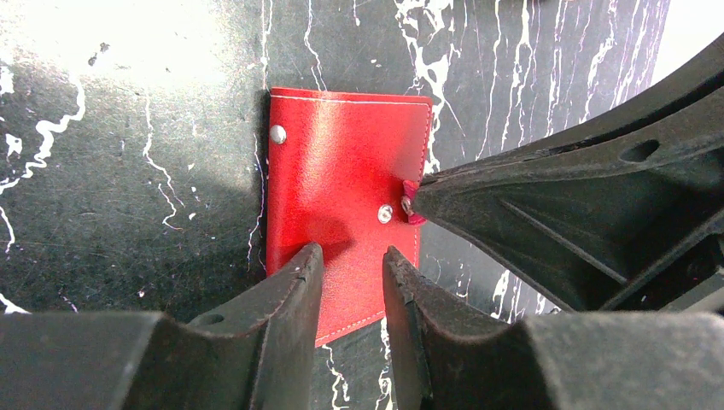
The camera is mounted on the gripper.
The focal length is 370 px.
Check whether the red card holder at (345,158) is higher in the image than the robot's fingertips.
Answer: Yes.
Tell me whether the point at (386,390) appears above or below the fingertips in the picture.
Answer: Below.
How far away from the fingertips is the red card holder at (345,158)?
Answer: 3.8 cm.
